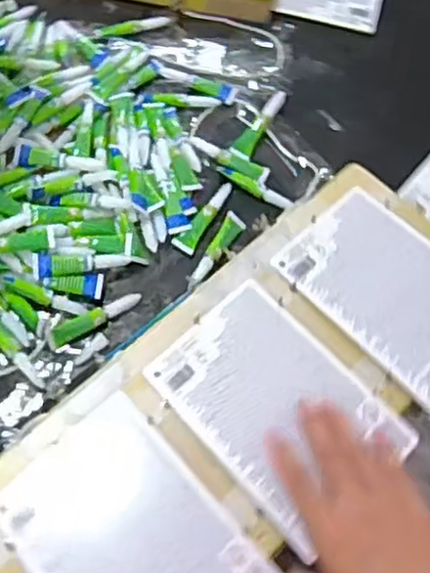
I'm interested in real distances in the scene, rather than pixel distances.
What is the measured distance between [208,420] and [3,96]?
0.355m

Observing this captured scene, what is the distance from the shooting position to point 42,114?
0.639m

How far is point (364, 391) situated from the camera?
536mm

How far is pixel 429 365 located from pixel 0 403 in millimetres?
326

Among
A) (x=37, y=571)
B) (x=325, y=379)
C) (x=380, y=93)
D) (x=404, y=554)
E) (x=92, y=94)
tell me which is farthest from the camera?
(x=380, y=93)

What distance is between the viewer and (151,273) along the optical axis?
2.010 ft

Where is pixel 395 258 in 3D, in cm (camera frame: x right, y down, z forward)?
(14.7, -2.5, 58.5)

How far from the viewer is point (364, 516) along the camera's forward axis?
44.8 centimetres

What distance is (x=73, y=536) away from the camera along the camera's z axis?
487 mm

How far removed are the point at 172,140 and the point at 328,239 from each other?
0.179m

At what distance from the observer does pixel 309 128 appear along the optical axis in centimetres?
69.0

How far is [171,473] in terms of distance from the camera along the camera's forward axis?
508 mm

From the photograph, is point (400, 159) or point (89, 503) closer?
point (89, 503)

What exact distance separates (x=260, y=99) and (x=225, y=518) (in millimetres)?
393

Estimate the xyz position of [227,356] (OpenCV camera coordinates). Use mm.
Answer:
(9, 50, 547)

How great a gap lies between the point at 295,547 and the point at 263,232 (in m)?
0.238

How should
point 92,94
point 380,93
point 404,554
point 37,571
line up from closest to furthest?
point 404,554 → point 37,571 → point 92,94 → point 380,93

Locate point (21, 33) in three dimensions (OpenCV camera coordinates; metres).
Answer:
(-0.203, -0.264, 0.693)

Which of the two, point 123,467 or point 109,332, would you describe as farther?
point 109,332

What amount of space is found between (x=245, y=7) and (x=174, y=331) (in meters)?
0.390

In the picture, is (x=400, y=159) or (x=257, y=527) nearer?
(x=257, y=527)

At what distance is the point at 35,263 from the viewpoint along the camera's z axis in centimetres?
57.9

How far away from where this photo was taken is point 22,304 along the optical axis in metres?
0.574
